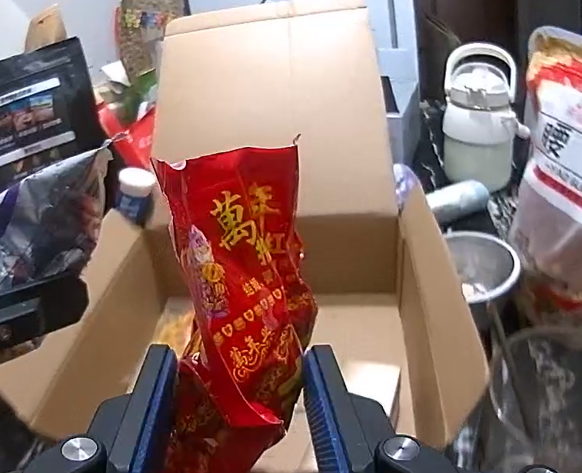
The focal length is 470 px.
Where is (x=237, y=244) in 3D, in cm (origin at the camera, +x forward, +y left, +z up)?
(11.7, 1.3, -0.2)

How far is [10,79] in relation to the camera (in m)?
0.369

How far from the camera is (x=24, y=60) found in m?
0.372

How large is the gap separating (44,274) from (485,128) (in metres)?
0.538

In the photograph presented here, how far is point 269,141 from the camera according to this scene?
433mm

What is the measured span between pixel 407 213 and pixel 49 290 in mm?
296

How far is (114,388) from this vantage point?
343 millimetres

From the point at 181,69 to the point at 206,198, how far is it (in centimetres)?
40.3

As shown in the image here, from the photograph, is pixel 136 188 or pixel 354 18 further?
pixel 354 18

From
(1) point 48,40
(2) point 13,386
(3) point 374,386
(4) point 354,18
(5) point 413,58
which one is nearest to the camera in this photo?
(2) point 13,386

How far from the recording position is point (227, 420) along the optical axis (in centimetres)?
10.9

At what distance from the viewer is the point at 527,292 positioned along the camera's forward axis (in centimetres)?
36.3

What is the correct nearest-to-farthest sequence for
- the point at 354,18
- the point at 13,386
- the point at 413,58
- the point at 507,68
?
the point at 13,386, the point at 354,18, the point at 507,68, the point at 413,58

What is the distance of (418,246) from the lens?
338 mm

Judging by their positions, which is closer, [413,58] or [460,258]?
[460,258]

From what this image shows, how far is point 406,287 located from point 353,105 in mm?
174

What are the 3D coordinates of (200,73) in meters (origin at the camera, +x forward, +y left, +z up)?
(0.464, 0.092, 0.169)

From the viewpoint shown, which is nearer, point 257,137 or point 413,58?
point 257,137

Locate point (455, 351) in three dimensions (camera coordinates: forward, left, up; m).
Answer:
(0.238, -0.089, -0.061)

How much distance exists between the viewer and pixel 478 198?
1.808 ft

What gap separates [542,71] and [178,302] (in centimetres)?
40.1

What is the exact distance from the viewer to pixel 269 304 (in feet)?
0.391

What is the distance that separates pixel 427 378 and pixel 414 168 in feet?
1.549
